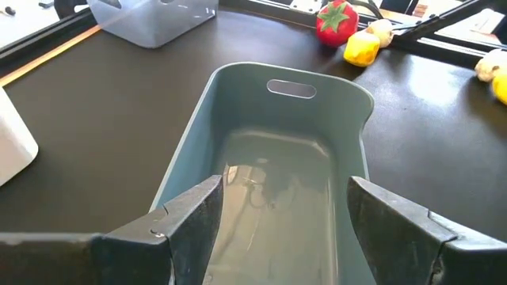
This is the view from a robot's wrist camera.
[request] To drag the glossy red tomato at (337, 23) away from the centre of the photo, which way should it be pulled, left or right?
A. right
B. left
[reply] A.
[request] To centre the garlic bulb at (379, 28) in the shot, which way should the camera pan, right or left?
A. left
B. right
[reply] B.
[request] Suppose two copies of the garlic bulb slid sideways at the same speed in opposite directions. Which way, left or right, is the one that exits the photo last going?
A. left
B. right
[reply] A.
